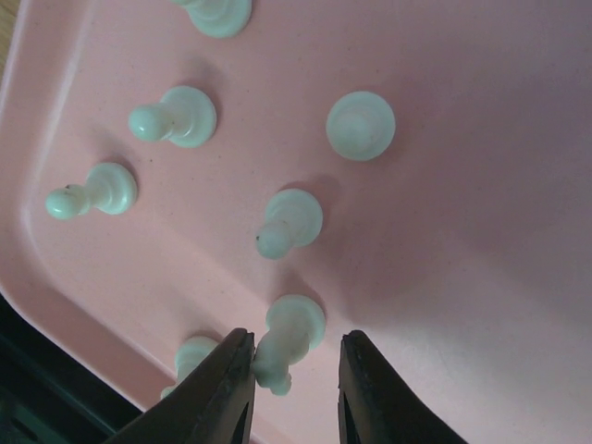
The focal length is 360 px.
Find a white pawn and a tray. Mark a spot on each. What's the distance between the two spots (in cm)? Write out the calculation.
White pawn: pixel (109, 190), depth: about 10.6 cm
Tray: pixel (450, 252), depth: about 9.1 cm
Offset across the image: about 9.5 cm
Depth offset = 10.6 - 9.1 = 1.5 cm
Straight-line distance = sqrt(offset across the image^2 + depth offset^2) = sqrt(9.5^2 + 1.5^2) = 9.6 cm
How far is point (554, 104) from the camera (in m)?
0.07
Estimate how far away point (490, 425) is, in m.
0.10
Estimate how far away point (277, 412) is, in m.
0.12
